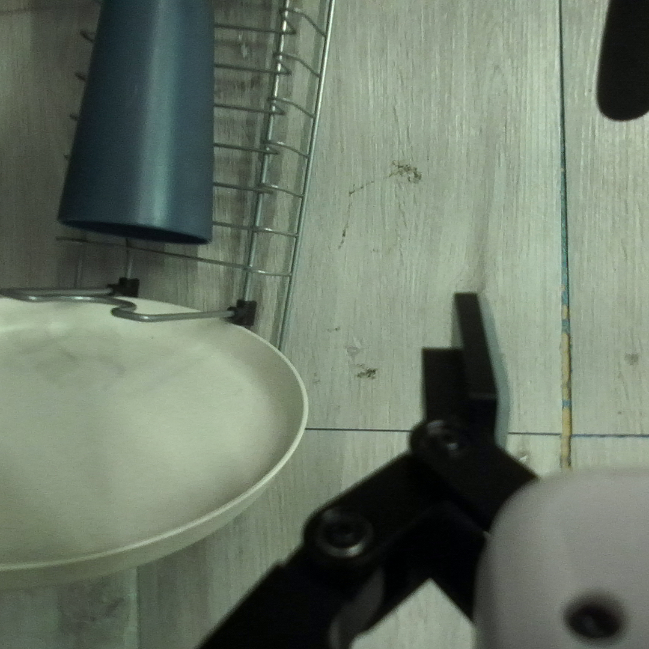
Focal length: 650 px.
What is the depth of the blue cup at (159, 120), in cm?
35.9
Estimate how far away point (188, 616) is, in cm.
47.6
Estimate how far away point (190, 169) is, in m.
0.38
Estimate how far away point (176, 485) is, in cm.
33.1
